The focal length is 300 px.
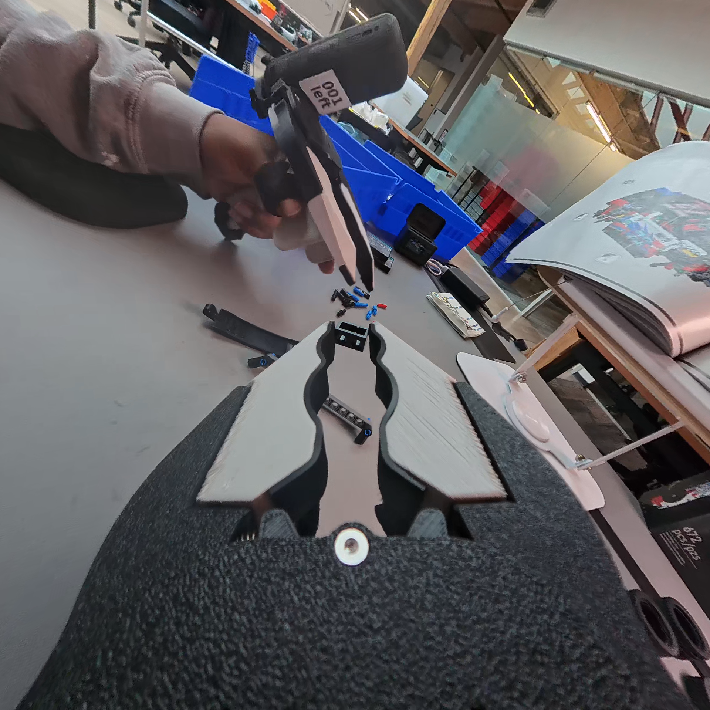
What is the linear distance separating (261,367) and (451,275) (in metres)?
0.51

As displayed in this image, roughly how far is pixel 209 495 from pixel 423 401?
60 millimetres

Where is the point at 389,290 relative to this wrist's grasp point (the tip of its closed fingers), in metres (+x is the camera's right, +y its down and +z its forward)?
(0.054, -0.086, 0.309)

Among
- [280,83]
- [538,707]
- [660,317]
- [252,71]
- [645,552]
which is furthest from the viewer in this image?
[252,71]

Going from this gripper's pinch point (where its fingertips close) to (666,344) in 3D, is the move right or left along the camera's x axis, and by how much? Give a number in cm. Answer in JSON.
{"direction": "right", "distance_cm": 26.8}

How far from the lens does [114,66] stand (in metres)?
0.22

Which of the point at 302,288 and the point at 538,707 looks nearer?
the point at 538,707

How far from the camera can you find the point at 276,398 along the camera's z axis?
90 millimetres

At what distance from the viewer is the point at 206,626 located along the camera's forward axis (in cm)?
4.3

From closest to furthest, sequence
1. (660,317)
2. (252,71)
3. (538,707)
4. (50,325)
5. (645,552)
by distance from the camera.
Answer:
(538,707), (50,325), (660,317), (645,552), (252,71)

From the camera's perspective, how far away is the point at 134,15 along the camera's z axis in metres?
2.96

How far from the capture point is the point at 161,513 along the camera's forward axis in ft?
0.20

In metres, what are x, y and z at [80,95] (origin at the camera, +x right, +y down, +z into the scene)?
(-0.206, -0.194, 0.224)

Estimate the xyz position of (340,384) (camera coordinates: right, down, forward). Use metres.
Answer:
(-0.013, 0.026, 0.271)

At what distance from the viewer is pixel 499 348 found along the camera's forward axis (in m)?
0.56

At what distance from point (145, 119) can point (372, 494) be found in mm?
333

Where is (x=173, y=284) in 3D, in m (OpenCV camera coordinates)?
(-0.147, -0.057, 0.242)

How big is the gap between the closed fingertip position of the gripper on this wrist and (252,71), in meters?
3.53

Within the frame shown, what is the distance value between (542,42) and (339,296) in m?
6.28

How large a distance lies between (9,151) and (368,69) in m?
0.27

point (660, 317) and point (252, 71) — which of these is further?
point (252, 71)

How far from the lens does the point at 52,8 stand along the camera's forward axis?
2.24m

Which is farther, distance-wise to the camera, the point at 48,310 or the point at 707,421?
the point at 707,421

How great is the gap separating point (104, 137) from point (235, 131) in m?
0.10

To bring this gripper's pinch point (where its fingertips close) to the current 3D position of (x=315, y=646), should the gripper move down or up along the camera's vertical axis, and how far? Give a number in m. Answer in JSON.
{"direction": "down", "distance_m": 0.055}

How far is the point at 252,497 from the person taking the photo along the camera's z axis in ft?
0.21

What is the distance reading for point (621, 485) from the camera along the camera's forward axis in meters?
0.45
